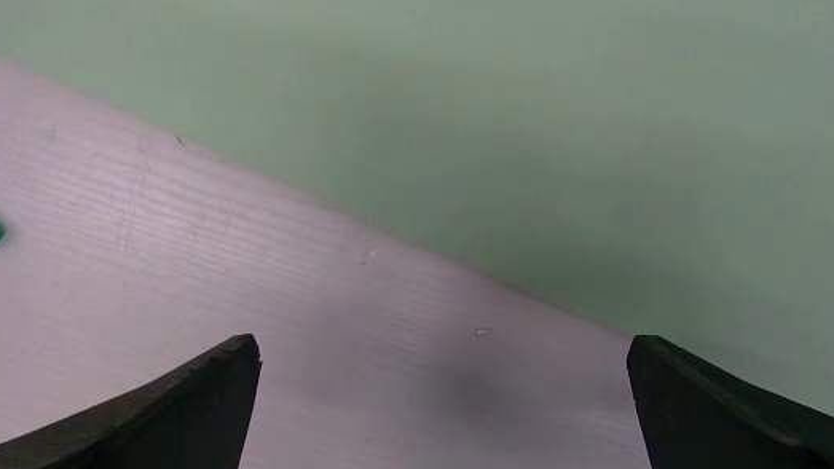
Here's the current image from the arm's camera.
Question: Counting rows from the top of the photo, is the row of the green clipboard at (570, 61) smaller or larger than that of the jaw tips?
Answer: Smaller.

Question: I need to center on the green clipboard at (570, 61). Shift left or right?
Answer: Right.

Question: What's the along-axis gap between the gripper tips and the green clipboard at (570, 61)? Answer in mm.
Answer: 65mm.

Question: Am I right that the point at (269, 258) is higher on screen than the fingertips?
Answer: Yes.

